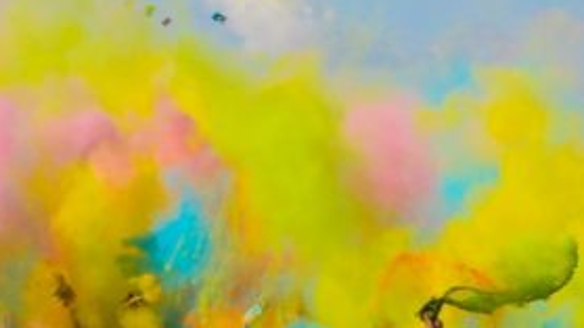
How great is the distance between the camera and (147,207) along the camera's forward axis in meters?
17.4

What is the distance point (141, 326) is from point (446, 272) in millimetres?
2928

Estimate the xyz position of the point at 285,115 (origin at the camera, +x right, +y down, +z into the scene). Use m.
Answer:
(-0.07, -0.52, 18.17)

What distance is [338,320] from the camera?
15.5 metres

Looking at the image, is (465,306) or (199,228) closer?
(465,306)

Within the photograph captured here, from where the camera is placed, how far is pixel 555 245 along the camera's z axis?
46.3 feet

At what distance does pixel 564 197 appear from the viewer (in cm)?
1748

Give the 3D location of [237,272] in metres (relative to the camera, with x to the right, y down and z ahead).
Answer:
(-0.56, 1.12, 17.32)

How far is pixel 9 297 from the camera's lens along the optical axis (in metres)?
15.8

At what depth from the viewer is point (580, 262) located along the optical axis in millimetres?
16339

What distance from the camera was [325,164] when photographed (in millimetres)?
17800

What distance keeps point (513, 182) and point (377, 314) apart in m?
2.91

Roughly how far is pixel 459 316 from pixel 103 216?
152 inches

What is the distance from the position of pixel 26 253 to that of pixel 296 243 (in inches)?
108

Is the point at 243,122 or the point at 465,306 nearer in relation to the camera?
the point at 465,306

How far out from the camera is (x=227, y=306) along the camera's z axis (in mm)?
16652

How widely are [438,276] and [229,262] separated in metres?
2.54

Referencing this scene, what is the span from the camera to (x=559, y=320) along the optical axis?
15887 mm

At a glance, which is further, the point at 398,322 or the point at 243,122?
the point at 243,122

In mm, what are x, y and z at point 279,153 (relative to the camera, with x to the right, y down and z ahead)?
(-134, -111, 17813)

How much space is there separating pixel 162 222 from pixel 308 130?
1.94 m
